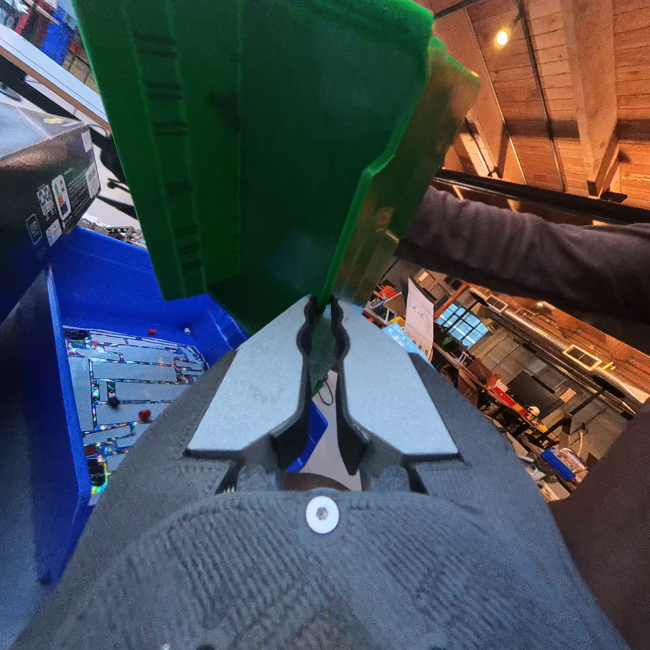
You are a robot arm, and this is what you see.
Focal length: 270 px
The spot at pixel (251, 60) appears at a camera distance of 17.6 cm.
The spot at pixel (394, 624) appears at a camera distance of 3.8 cm.
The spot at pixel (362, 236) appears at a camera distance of 12.0 cm.
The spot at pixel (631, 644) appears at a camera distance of 18.3 cm.
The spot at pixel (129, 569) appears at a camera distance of 4.3 cm.
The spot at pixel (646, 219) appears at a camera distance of 264.8 cm.
